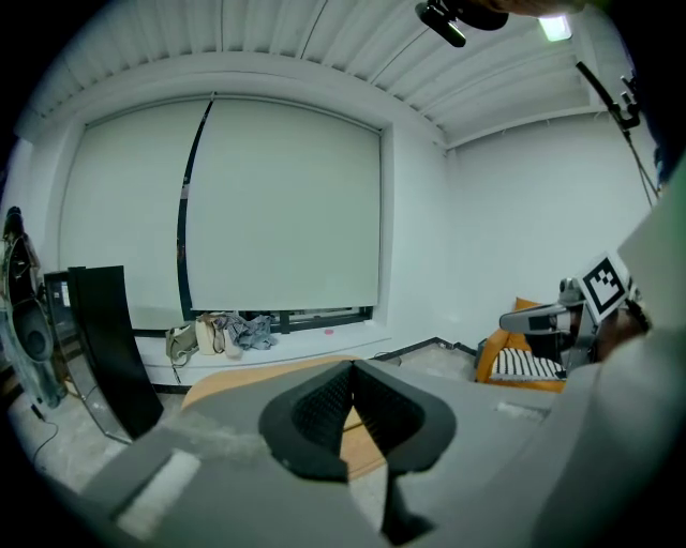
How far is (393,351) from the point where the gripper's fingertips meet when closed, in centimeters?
176.5

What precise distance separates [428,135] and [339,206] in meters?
1.518

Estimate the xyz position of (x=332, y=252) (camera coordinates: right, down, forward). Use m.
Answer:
(-0.107, -0.209, 1.384)

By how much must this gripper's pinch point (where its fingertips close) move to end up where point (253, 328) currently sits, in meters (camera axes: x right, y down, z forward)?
(-0.695, 0.338, 0.975)

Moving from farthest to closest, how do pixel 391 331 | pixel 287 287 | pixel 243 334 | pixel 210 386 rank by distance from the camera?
pixel 391 331, pixel 287 287, pixel 243 334, pixel 210 386

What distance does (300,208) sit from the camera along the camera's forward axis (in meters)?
1.225

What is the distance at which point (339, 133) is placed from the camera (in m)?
1.238

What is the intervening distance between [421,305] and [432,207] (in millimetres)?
1115

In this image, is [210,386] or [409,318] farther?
[409,318]

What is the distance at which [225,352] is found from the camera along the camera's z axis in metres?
0.903

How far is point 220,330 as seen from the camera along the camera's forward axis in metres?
0.901

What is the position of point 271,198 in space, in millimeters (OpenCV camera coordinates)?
(-574, -609, 1127)

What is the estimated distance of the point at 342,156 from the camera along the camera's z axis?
1.289 m

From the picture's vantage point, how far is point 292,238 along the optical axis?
1.237 m

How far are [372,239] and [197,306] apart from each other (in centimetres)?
164.1

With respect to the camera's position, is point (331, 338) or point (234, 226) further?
point (331, 338)

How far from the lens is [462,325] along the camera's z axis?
5.619 ft

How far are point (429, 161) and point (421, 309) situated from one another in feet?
5.733

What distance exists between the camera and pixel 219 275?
1.059 m

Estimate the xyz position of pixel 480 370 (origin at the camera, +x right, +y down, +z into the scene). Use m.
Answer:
(1.097, 0.770, 0.961)

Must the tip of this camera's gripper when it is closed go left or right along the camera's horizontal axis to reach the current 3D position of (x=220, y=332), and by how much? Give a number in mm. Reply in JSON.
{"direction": "left", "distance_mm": 860}

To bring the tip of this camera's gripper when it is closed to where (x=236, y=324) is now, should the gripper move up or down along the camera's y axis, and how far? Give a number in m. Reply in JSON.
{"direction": "down", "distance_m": 0.275}

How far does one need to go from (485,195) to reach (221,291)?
281.1 cm

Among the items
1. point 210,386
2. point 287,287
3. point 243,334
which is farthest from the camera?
point 287,287

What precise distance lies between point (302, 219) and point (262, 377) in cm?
113.1

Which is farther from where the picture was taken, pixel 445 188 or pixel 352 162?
pixel 445 188

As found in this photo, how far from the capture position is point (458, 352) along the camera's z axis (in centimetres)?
166.3
